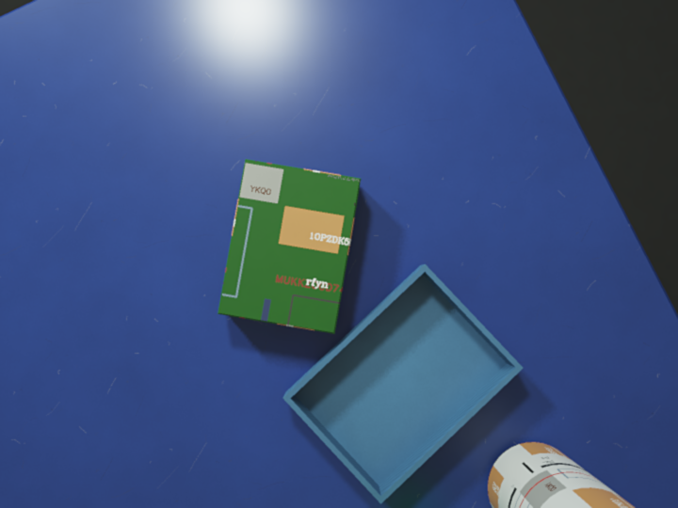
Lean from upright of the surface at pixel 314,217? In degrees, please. 90°
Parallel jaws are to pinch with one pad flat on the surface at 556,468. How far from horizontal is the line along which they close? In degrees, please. 0°
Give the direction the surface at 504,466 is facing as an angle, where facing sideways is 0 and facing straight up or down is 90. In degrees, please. 0°
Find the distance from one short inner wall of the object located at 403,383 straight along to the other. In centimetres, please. 10.4 cm
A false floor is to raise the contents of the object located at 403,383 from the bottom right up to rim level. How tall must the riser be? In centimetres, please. 2.0 cm
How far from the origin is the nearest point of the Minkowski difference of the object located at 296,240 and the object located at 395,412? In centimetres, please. 0.6 cm
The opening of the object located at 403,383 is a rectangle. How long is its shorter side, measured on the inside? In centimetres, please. 7.4 cm
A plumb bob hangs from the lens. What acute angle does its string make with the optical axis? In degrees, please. 3°
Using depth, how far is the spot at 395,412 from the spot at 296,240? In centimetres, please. 11.8 cm
